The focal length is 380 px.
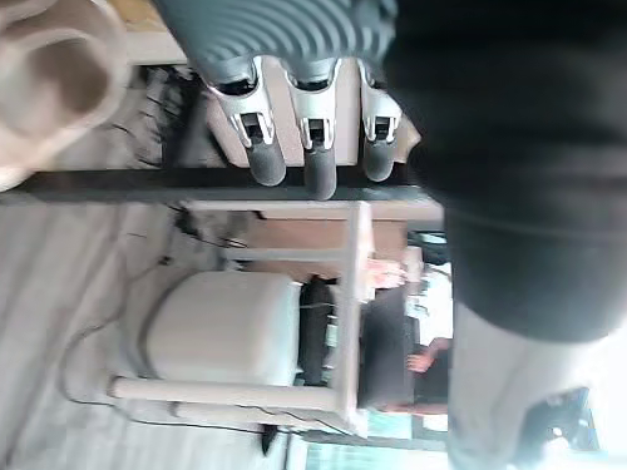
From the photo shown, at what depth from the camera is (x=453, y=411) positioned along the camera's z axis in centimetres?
7.7

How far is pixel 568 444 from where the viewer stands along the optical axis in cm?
6.8

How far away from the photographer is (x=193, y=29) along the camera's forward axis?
0.236ft

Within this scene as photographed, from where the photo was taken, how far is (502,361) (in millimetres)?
63

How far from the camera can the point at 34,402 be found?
2.831 feet

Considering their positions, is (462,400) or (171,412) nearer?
(462,400)

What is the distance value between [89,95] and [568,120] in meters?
0.413

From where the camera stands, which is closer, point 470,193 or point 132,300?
point 470,193

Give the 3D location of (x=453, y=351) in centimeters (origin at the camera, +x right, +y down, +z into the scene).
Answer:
(2.8, 2.3, 7.4)

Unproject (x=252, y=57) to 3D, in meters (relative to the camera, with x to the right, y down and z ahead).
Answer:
(-0.012, -0.037, 0.079)

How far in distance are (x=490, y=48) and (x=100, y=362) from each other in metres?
1.218

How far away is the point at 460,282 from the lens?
0.067 meters

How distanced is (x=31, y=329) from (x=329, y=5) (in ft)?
3.392

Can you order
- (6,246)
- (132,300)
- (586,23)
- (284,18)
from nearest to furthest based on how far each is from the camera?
(586,23)
(284,18)
(6,246)
(132,300)

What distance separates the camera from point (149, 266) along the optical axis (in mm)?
1236

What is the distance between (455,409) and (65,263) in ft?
3.492

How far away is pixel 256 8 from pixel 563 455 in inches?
3.88

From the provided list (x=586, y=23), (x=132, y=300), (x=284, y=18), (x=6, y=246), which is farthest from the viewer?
(x=132, y=300)

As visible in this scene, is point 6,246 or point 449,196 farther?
point 6,246

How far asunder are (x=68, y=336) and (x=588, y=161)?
44.30 inches

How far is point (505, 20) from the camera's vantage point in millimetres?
48

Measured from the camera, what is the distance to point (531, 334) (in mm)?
59

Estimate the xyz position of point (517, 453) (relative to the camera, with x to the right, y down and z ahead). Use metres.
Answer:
(0.039, 0.042, 0.070)
